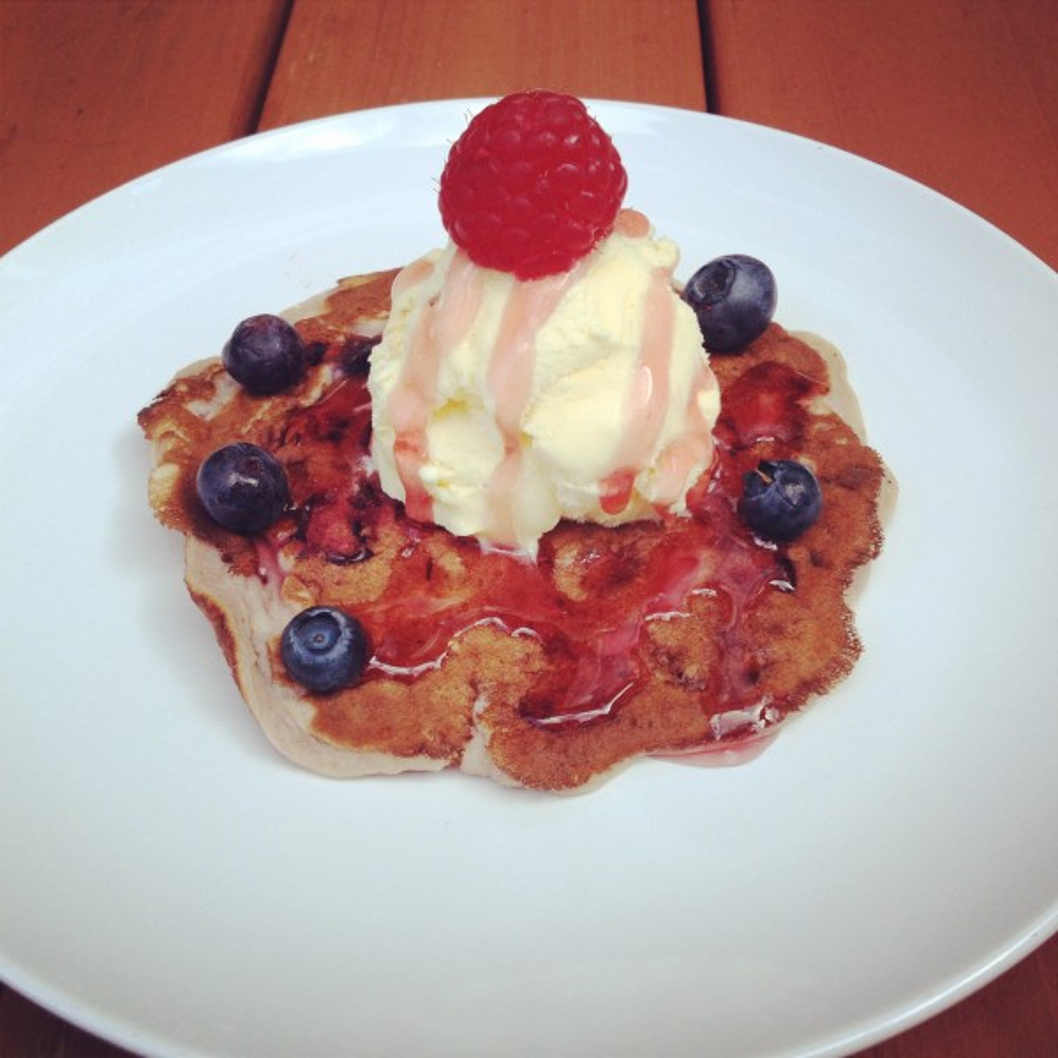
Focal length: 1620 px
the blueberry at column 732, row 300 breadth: 0.6 inches
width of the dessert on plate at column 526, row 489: 4.1 inches
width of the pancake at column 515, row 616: 3.8 inches
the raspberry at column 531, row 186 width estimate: 0.9 inches
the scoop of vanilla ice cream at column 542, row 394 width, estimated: 1.9 inches
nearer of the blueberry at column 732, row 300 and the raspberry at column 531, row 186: The raspberry
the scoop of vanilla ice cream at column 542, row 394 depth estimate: 9.0 inches
